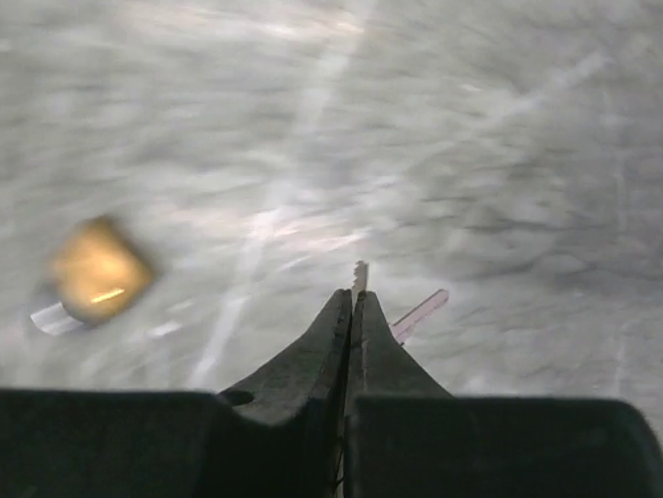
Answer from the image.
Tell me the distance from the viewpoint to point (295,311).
Its depth is about 23.0 centimeters.
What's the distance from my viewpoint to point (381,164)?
It's 20.1 centimeters away.
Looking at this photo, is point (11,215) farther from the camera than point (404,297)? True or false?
True
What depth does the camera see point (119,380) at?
26.6 centimeters.
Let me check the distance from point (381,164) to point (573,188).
Close to 7.3 centimeters.
